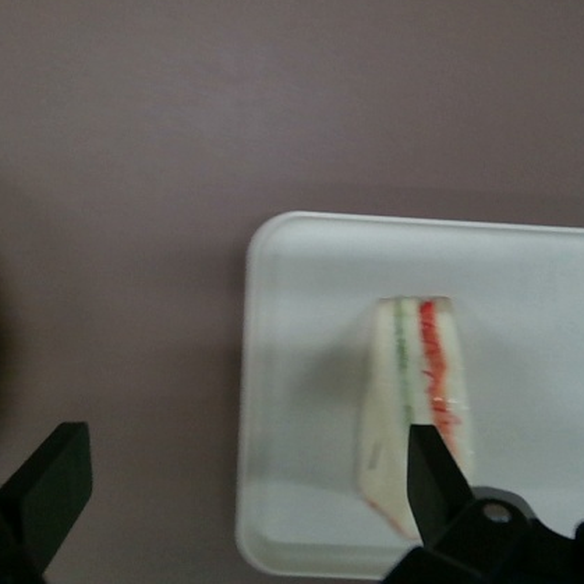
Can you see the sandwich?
yes
